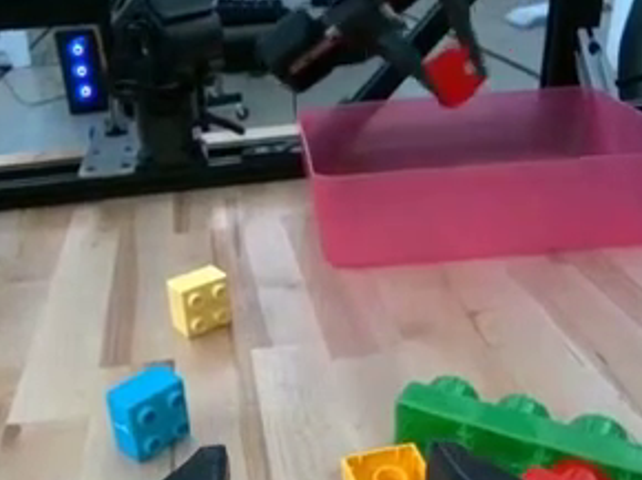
Input: Packing a shelf left to right in the order shown in the photo, does the small yellow brick located at (200, 299) go in after or before the long green brick located at (510, 430)?
Output: Before
Input: Under the rule 'ignore the long green brick located at (510, 430) unless it is the nearer of it and the small yellow brick located at (200, 299) to the lens', is the long green brick located at (510, 430) ignored?
Output: No
Input: Suppose someone stood far beyond both objects, looking straight back toward the camera. Which would be nearer to them, the small yellow brick located at (200, 299) or the long green brick located at (510, 430)?
Output: The small yellow brick
Input: When adding a border on one side to centre the small yellow brick located at (200, 299), which side gets the border, right or left?
Output: Left
Input: Which side of the photo is the long green brick located at (510, 430) on, right or left?
Output: Right
